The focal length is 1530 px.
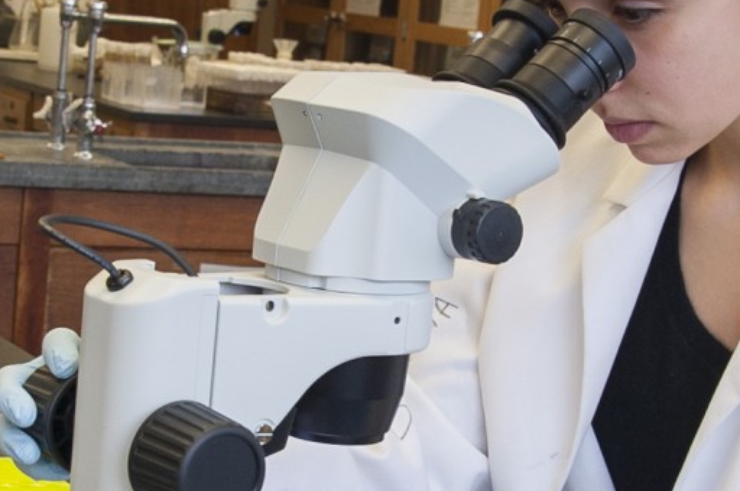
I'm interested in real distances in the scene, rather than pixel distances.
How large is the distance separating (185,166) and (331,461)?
2.05m

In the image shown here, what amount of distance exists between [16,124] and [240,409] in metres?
4.00

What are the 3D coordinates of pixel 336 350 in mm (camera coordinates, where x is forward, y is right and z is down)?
(894, -20, 61)

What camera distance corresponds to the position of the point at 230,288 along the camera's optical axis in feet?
2.90

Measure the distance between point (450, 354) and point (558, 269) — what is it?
135 millimetres

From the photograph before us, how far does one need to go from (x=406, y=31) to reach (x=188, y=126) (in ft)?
8.88

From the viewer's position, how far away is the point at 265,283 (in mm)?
889

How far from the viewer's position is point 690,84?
1243 mm

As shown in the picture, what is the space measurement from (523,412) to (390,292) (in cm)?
54

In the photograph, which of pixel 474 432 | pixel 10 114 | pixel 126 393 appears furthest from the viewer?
pixel 10 114

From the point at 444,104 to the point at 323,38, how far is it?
6.71 m

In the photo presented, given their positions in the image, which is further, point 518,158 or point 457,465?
point 457,465

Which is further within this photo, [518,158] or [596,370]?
[596,370]

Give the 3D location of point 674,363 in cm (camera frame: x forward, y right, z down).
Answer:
(141, 28, 11)

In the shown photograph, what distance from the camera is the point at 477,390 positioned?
146 cm

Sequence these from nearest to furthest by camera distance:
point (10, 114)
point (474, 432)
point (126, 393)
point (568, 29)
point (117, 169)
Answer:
point (126, 393)
point (568, 29)
point (474, 432)
point (117, 169)
point (10, 114)

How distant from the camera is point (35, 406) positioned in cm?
95

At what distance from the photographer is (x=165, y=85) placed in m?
4.31

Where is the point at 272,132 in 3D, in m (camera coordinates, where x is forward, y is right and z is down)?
(4.33, -0.28, -0.32)

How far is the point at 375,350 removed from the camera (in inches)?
35.8

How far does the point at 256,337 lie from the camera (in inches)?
34.1

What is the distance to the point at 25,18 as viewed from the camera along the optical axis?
5.77 m

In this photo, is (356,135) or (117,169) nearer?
(356,135)
